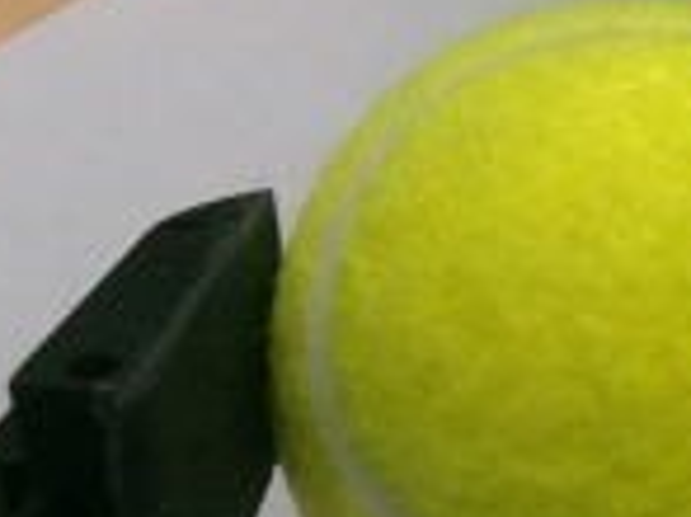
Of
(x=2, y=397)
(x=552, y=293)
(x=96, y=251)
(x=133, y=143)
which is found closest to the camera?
(x=552, y=293)

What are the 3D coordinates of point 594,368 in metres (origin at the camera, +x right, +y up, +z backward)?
(0.020, -0.009, -0.079)

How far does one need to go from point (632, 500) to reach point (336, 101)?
11.83 inches

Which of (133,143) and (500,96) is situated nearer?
(500,96)

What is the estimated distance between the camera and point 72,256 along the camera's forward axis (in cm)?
32.8

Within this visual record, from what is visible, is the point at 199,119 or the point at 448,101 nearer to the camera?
the point at 448,101

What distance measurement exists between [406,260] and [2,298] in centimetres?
25.2

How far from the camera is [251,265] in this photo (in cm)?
10.5

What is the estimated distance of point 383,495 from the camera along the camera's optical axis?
0.088 meters

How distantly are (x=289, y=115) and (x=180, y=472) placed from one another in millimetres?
287

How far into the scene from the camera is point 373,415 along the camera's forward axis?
0.088m

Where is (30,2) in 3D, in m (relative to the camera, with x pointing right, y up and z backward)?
(-0.121, 0.101, -0.451)

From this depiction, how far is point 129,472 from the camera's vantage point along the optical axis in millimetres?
80

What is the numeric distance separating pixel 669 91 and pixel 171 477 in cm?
5.2

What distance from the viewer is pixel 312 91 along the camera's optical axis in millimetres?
373

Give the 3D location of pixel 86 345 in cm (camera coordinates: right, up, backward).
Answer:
(-2.0, -0.7, -8.5)

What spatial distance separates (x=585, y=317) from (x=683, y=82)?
0.92 inches

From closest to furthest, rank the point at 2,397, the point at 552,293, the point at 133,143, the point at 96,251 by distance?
the point at 552,293 < the point at 2,397 < the point at 96,251 < the point at 133,143

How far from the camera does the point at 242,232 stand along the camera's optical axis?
103 mm

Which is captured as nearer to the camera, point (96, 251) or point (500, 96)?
point (500, 96)

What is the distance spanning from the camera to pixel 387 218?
0.091 m

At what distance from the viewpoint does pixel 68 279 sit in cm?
32.2
